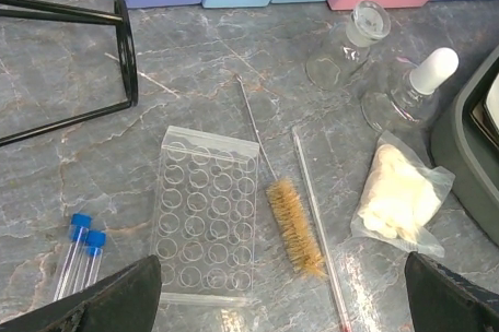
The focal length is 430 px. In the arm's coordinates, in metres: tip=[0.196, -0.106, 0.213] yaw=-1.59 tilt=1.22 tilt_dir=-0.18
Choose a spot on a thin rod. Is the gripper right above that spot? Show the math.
Thin rod: pixel (48, 128)
Going straight down, the gripper lands at: (178, 312)
Gap right in the picture ≈ -0.106 m
Gap up in the picture ≈ 0.128 m
Picture right, in the arm's axes = (cos(yaw), sin(yaw)) = (cos(-1.59), sin(-1.59)) = (-0.019, -1.000)
Picture up, in the arm's axes = (-sin(yaw), cos(yaw)) = (1.000, -0.019)
Move = gap right × picture right + gap up × picture up = -0.106 × (-0.019, -1.000) + 0.128 × (1.000, -0.019) = (0.130, 0.104) m
Target = tip + move = (0.196, -0.106) + (0.130, 0.104) = (0.326, -0.002) m
Length of the move = √(0.130² + 0.104²) = 0.166 m
Lined up (within 0.02 m)? 0.166 ≥ 0.02, so no
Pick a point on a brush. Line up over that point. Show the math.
Brush: pixel (304, 253)
Going straight down, the gripper lands at: (178, 312)
Gap right in the picture ≈ 0.101 m
Gap up in the picture ≈ 0.051 m
Picture right, in the arm's axes = (cos(yaw), sin(yaw)) = (cos(-1.59), sin(-1.59)) = (-0.019, -1.000)
Picture up, in the arm's axes = (-sin(yaw), cos(yaw)) = (1.000, -0.019)
Move = gap right × picture right + gap up × picture up = 0.101 × (-0.019, -1.000) + 0.051 × (1.000, -0.019) = (0.049, -0.102) m
Target = tip + move = (0.196, -0.106) + (0.049, -0.102) = (0.245, -0.208) m
Length of the move = √(0.049² + (-0.102)²) = 0.113 m
Lined up before the move (within 0.02 m)? 0.113 ≥ 0.02, so no
